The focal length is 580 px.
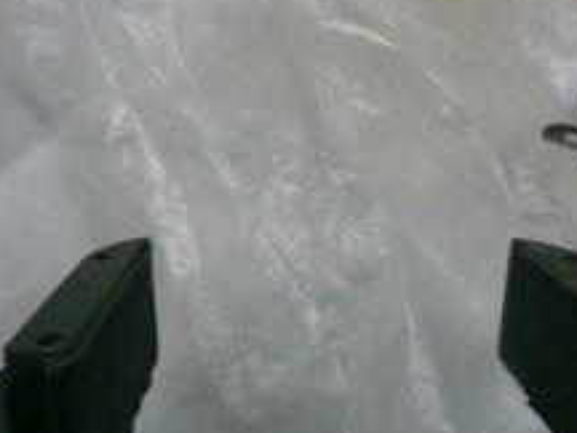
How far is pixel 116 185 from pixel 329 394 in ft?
0.236

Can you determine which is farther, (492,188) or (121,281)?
(492,188)

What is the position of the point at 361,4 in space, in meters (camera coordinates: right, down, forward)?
(0.022, -0.062, 0.173)

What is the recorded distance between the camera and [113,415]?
7.7cm

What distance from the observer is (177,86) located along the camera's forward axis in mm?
158

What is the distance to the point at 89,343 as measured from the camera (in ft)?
0.226

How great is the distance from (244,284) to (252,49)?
0.069 m

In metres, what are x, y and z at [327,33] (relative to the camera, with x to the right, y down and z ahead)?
(0.011, -0.052, 0.168)

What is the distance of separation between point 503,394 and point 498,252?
0.034 meters

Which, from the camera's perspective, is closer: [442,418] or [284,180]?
[442,418]

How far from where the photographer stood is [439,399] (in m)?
0.126

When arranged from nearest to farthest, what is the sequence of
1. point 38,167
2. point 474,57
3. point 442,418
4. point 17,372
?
point 17,372 → point 442,418 → point 38,167 → point 474,57

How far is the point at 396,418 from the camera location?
0.124m

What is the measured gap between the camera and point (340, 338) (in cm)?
13.1

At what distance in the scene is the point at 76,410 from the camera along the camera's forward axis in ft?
0.214

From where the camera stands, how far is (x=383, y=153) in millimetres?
152

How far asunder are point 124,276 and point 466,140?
0.104 meters

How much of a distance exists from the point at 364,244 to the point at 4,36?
11.5 cm

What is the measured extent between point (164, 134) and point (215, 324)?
53mm

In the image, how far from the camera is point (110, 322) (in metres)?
0.077

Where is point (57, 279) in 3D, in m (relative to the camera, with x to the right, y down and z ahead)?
(-0.053, 0.015, 0.132)

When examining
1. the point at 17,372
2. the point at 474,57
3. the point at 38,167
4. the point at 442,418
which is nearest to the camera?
the point at 17,372

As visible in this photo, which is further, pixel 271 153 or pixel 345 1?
pixel 345 1
